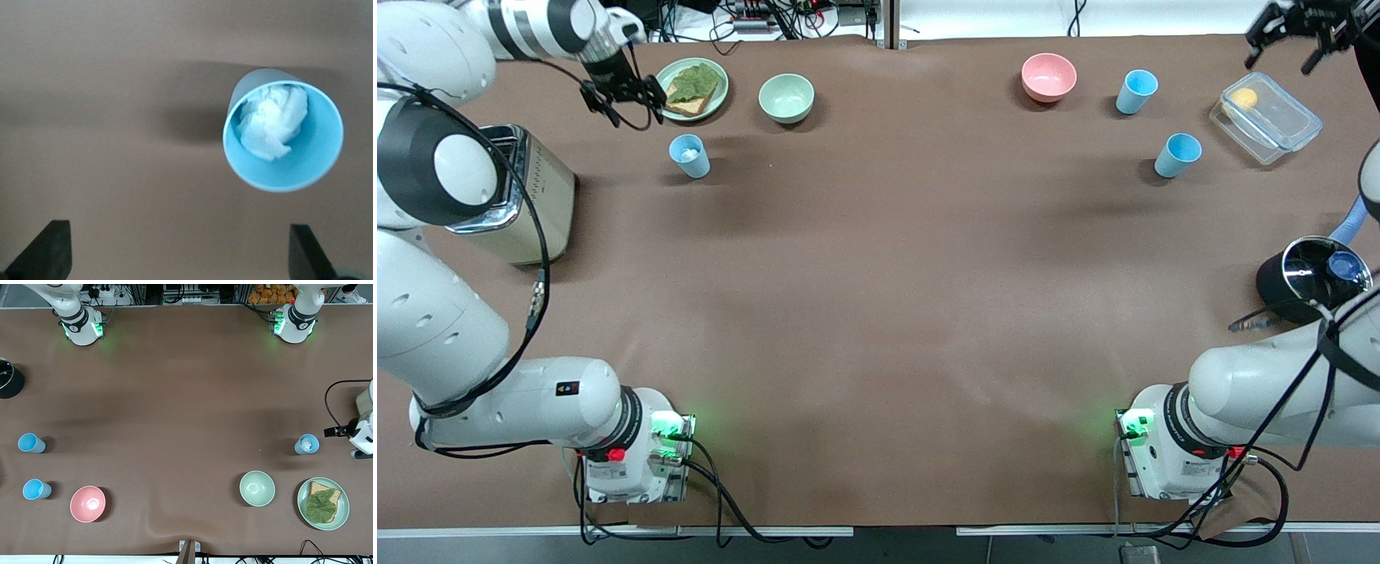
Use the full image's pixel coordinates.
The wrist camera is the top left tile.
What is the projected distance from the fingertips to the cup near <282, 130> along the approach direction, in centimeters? It's 11.7 cm.
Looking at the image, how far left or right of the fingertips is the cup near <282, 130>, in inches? Roughly 2.7 in to the right.
